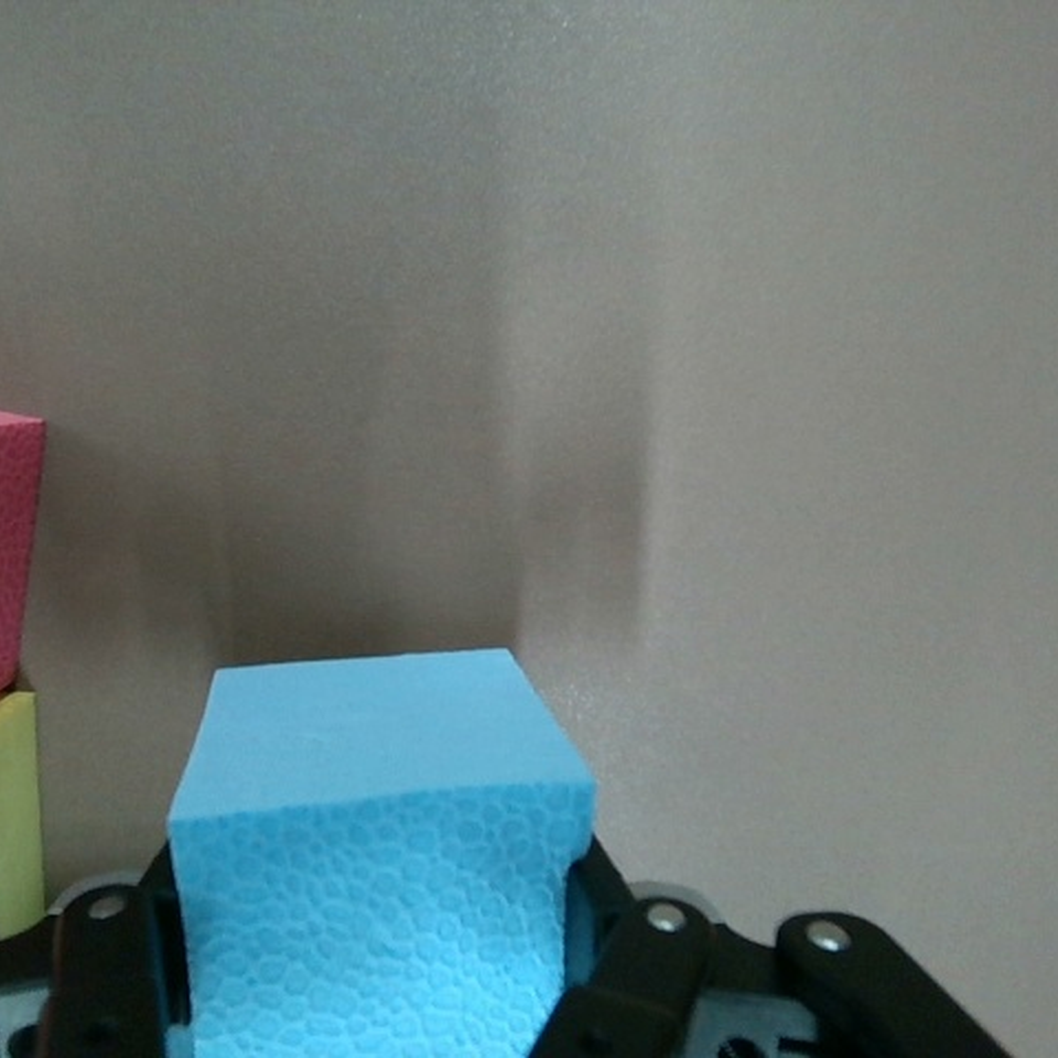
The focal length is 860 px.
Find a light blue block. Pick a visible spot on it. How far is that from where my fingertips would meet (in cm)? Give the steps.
Where the fingertips would meet: pixel (389, 861), depth ≈ 16.4 cm
Light blue block: pixel (380, 821), depth ≈ 11.8 cm
Ahead = object depth - fingertip depth = 11.8 - 16.4 = -4.6 cm
Right of the fingertips ≈ 0.2 cm
Down from the fingertips ≈ -2.3 cm
Total distance = sqrt(ahead^2 + right^2 + down^2) = sqrt((-4.6)^2 + 0.2^2 + (-2.3)^2) = 5.1 cm
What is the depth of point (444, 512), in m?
0.186
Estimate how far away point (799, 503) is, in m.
0.186
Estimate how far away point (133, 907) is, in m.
0.115
